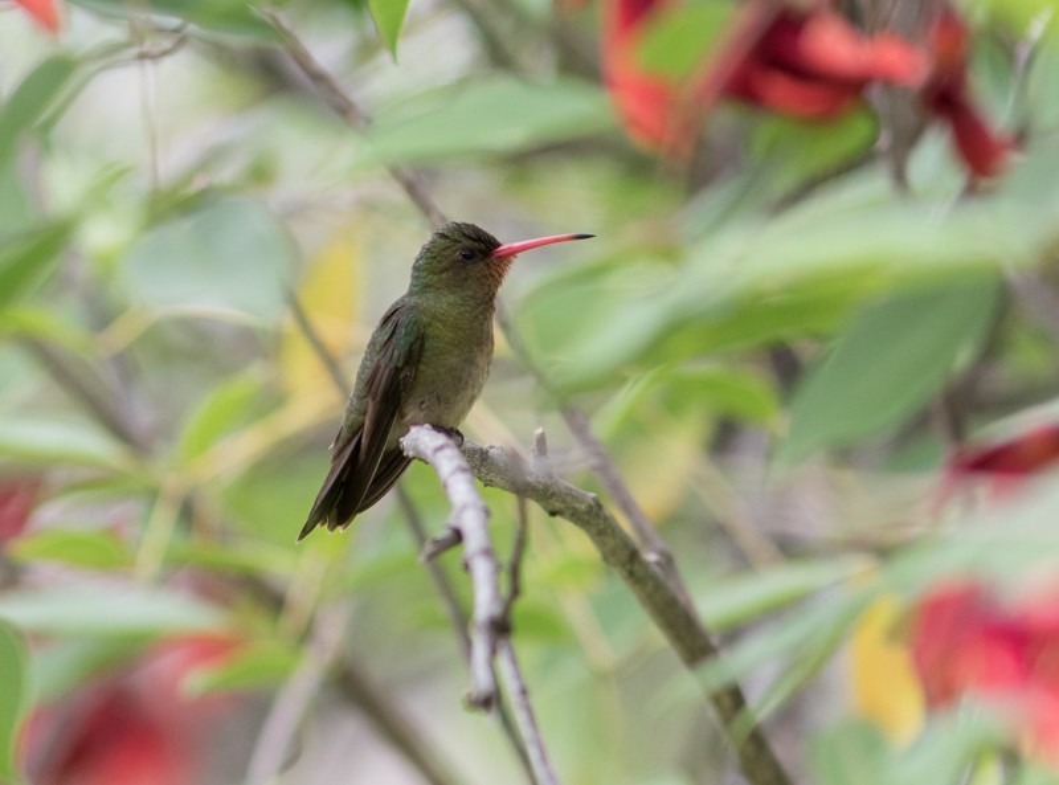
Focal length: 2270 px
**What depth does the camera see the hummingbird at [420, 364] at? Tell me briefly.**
The hummingbird at [420, 364] appears at a camera distance of 18.3in.

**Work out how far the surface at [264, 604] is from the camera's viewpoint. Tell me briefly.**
The depth at the surface at [264, 604] is 24.1in.

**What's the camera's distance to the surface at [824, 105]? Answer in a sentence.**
The estimated depth of the surface at [824, 105] from the camera is 19.6in.

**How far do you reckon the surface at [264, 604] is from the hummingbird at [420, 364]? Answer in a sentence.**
The distance from the surface at [264, 604] to the hummingbird at [420, 364] is 6.6in.

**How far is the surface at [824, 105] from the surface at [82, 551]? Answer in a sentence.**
The segment joining the surface at [824, 105] and the surface at [82, 551] has a length of 7.6in.

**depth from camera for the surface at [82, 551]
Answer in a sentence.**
In this image, the depth of the surface at [82, 551] is roughly 20.2in.

